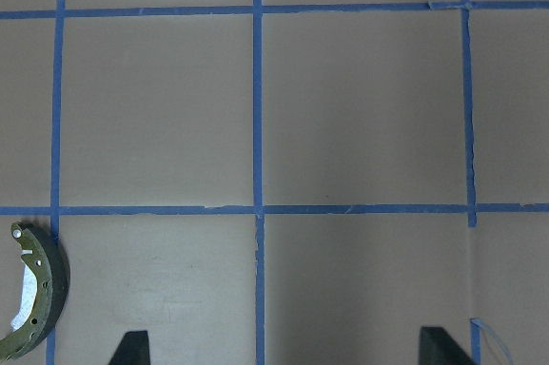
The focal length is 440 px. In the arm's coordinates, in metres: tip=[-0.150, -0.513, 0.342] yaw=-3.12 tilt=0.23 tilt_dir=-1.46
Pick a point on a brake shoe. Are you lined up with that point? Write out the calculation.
Brake shoe: at (34, 292)
Spot straight below the gripper: (267, 266)
Error right in the picture ≈ -0.264 m
Error up in the picture ≈ -0.025 m
Picture right, in the arm's axes = (cos(yaw), sin(yaw)) = (cos(-3.12), sin(-3.12)) = (-1.000, -0.022)
Picture up, in the arm's axes = (-sin(yaw), cos(yaw)) = (0.022, -1.000)
Move = error right * picture right + error up * picture up = -0.264 * (-1.000, -0.022) + (-0.025) * (0.022, -1.000) = (0.263, 0.031) m
Goal = tip + move = (-0.150, -0.513) + (0.263, 0.031) = (0.113, -0.482) m
Length of the move = sqrt(0.263^2 + 0.031^2) = 0.265 m
Lined up (within 0.02 m)? 0.265 >= 0.02, so no
